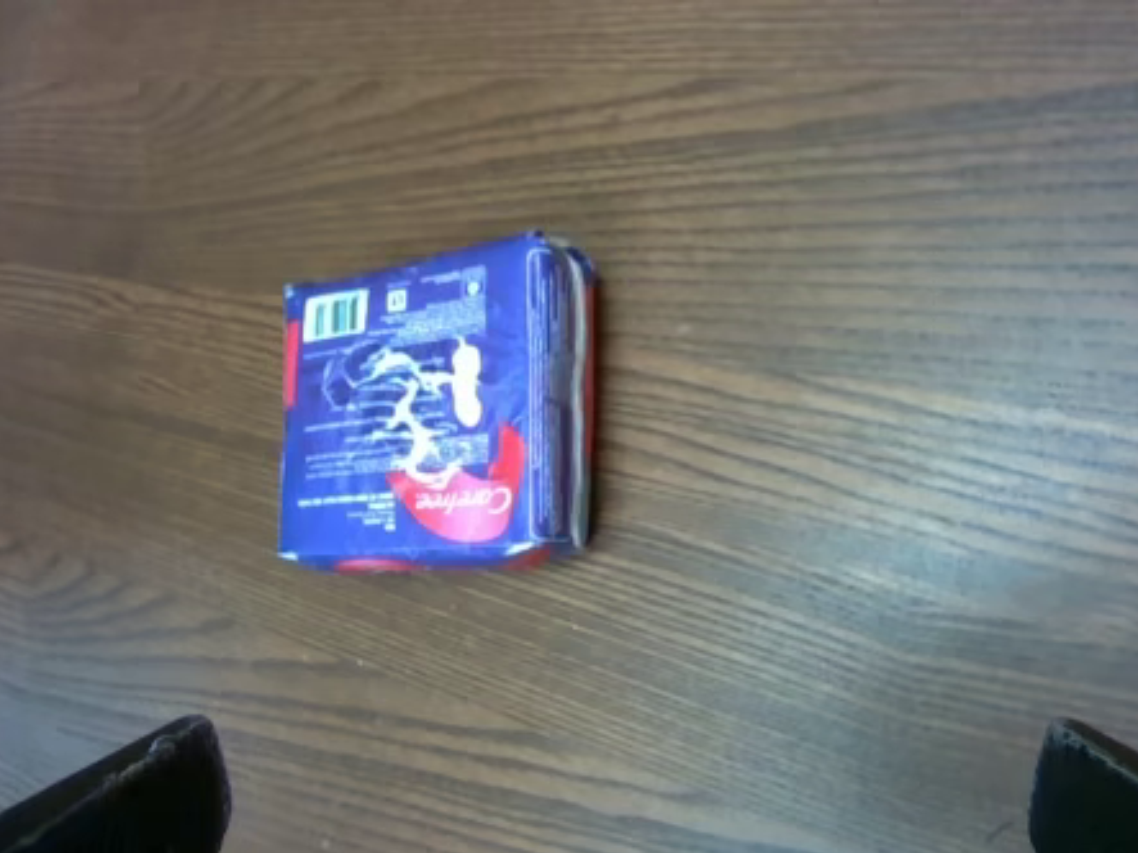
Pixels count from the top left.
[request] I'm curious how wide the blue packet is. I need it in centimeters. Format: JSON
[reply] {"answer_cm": 12.7}
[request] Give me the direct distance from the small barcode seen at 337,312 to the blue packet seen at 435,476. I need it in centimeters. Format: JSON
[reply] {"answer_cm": 8.6}
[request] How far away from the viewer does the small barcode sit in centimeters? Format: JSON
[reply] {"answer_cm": 33.7}
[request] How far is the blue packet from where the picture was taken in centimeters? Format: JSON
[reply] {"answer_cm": 30.8}
